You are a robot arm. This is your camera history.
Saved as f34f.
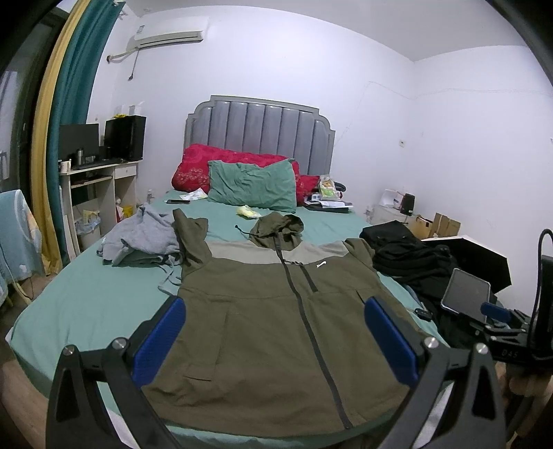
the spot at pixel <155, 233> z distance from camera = 0.63 m
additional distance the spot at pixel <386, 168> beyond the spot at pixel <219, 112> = 0.54 m
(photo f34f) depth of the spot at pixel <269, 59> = 1.67 m
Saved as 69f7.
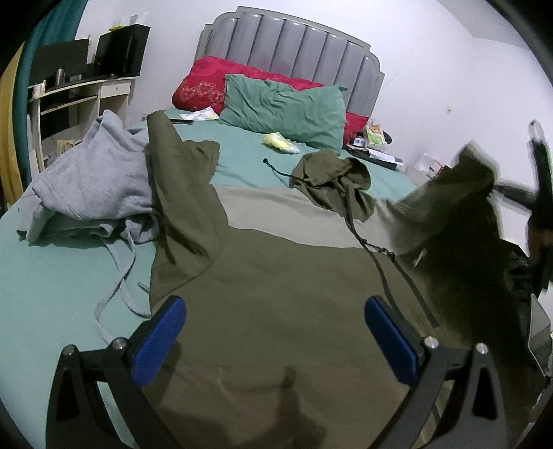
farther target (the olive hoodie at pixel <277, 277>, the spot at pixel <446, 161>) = the spot at pixel <446, 161>
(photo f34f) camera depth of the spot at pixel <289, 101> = 1.89 m
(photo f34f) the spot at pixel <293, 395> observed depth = 0.26 m
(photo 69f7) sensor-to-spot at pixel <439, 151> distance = 1.80 m
